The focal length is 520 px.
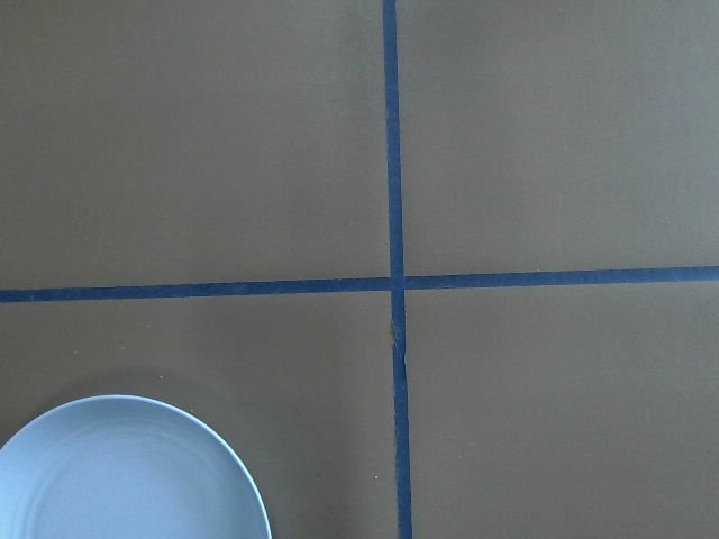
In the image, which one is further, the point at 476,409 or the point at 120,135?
the point at 120,135

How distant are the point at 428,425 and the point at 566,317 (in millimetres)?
130

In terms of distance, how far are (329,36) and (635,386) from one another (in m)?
0.354

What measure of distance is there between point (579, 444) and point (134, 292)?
35.4 centimetres

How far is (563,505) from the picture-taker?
373 mm

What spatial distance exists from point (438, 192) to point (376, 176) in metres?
0.049

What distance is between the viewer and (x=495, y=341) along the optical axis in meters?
0.386

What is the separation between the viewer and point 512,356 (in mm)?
384

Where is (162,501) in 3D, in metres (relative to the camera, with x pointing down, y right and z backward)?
(0.175, -0.149, -0.389)

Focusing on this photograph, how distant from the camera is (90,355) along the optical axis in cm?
40.6

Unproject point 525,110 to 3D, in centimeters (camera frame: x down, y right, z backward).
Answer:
(-12.1, 12.6, -39.9)

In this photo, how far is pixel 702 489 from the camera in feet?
1.206

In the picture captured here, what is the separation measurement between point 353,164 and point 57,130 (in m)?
0.244

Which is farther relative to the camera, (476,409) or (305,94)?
(305,94)

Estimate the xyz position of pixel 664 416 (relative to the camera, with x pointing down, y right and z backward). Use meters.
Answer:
(0.107, 0.219, -0.374)

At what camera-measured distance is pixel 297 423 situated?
39.1 centimetres

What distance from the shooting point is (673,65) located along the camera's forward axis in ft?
1.294

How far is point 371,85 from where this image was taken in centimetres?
40.9

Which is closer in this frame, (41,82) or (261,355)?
(261,355)

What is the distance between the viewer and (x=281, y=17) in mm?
418

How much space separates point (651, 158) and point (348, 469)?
12.78 inches
